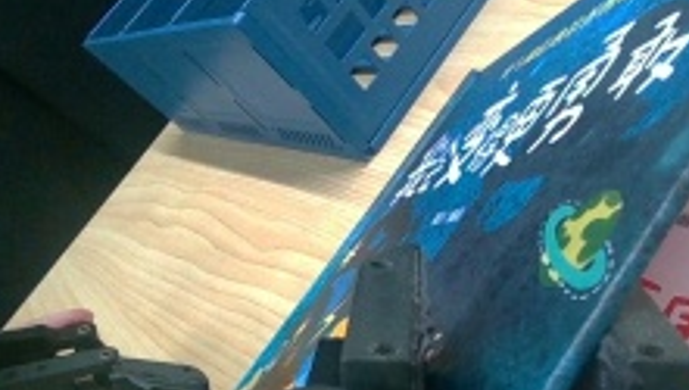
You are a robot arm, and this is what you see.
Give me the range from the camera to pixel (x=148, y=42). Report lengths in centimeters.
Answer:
39.0 cm
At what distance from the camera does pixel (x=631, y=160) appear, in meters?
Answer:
0.091 m
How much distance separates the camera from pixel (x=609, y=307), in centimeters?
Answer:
7.5 cm
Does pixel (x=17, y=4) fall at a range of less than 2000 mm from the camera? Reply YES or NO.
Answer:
YES
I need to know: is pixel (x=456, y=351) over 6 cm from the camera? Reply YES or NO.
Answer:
YES
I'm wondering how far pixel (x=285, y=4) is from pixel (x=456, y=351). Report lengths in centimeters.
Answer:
22.7 cm
